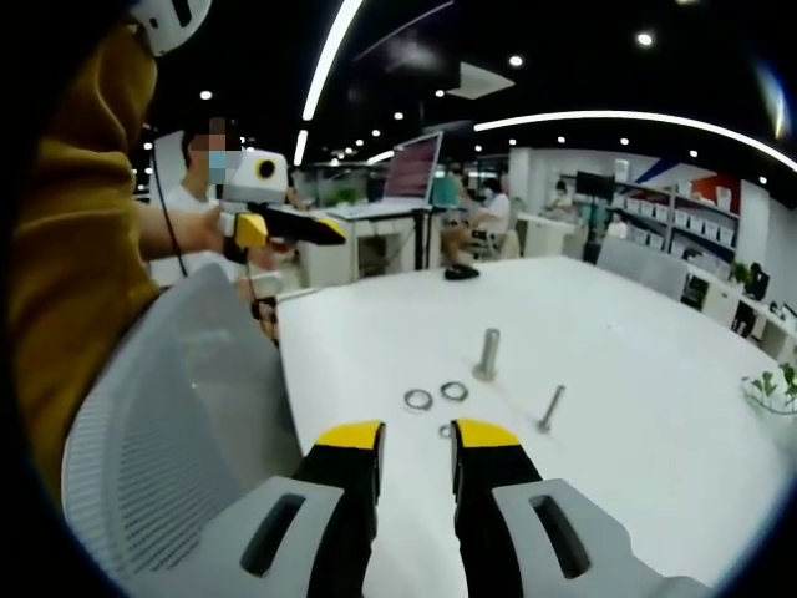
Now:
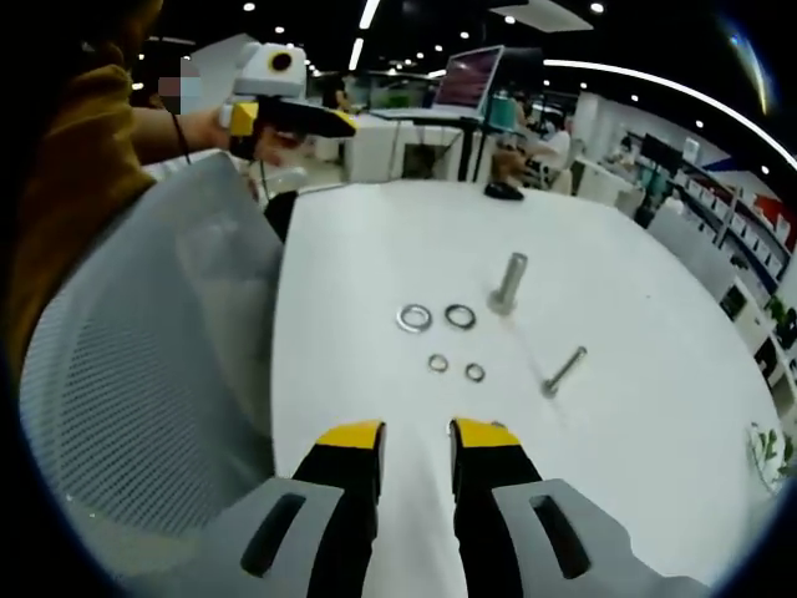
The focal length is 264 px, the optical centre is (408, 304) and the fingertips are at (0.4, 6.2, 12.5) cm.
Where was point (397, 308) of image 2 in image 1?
[401, 395]
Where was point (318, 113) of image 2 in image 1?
[306, 222]
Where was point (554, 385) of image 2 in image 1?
[547, 422]
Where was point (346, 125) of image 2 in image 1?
[335, 233]
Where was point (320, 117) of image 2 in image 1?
[308, 225]
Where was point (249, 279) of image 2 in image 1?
[248, 384]
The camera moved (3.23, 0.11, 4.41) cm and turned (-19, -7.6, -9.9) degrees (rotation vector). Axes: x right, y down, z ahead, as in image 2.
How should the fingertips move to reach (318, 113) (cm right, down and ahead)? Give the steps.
Same point in image 1: (306, 222)
Lens distortion: too large to triangulate
Estimated depth ≈ 18.8 cm
Right of the camera ≈ -8.4 cm
Down from the camera ≈ -17.8 cm
Offset = (right, down, depth) − fingertips = (-8.4, -17.8, 18.8) − (0.4, 6.2, 12.5) = (-8.8, -24.0, 6.3) cm
Is that point where the fingertips would close? no
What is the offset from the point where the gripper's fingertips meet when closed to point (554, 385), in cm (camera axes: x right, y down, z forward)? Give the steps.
Same point in image 1: (547, 422)
Lens distortion: too large to triangulate
Estimated depth ≈ 19.4 cm
Right of the camera ≈ 12.6 cm
Down from the camera ≈ 6.9 cm
Offset = (right, down, depth) − fingertips = (12.6, 6.9, 19.4) − (0.4, 6.2, 12.5) = (12.2, 0.7, 6.9) cm
Is that point where the fingertips would close? no
